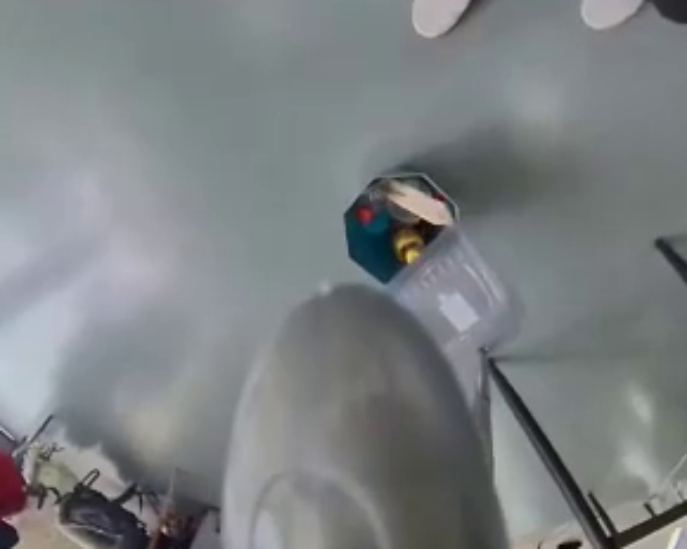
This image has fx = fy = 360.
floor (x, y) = (124, 128)
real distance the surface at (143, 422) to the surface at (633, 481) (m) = 2.467
